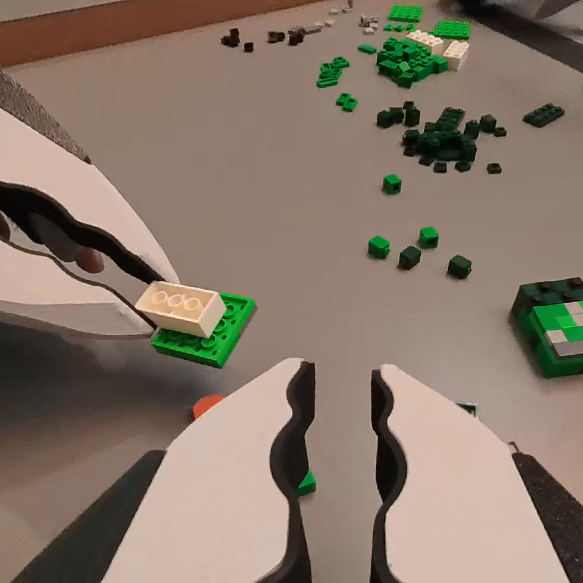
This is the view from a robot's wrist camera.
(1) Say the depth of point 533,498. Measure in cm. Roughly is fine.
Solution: about 7 cm
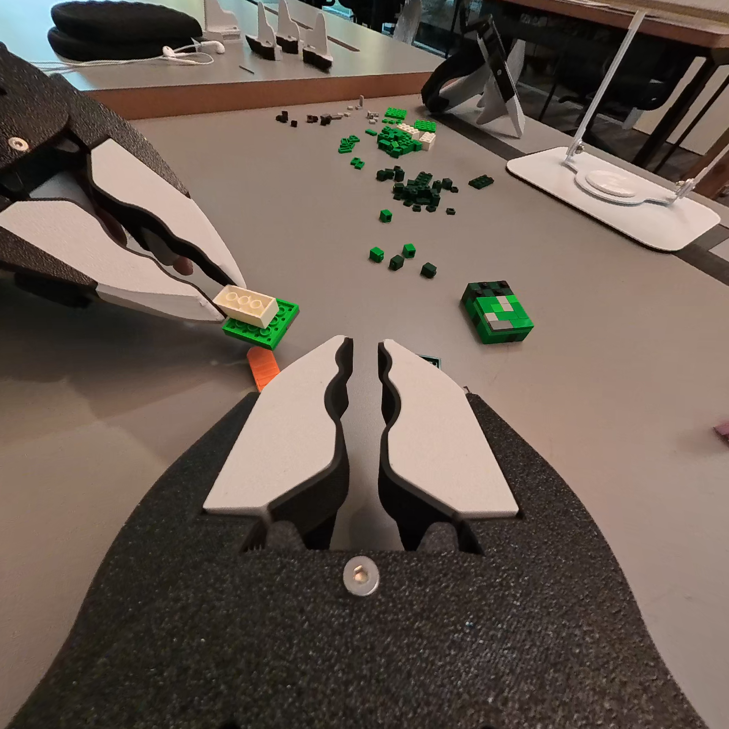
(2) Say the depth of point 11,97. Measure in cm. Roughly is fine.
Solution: about 13 cm
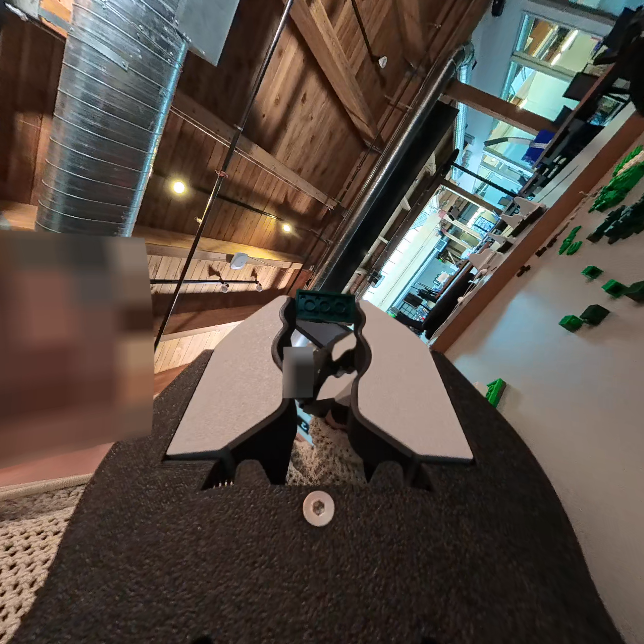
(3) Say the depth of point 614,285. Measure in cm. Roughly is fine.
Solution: about 17 cm
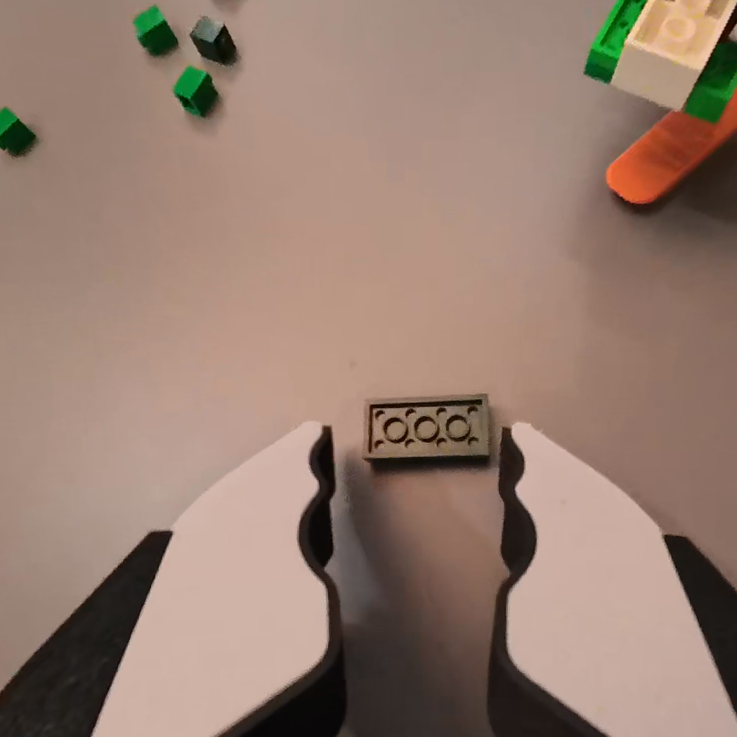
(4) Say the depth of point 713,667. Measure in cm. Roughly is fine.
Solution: about 6 cm
